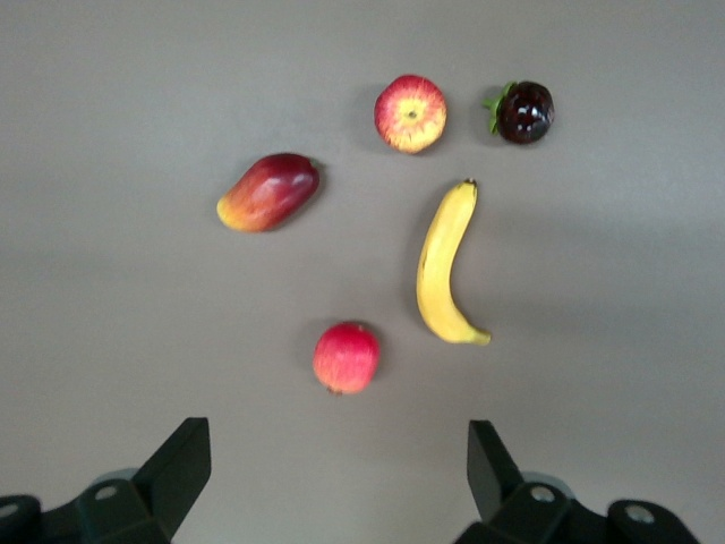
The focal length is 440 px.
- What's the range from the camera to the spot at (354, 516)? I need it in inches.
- 23.9 inches
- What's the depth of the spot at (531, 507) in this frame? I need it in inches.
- 3.9 inches
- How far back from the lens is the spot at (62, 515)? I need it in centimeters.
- 10.3 centimeters
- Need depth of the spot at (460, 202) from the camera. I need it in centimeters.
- 46.8 centimeters
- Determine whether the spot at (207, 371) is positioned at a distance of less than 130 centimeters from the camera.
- yes
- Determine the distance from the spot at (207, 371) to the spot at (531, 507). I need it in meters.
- 0.543 meters
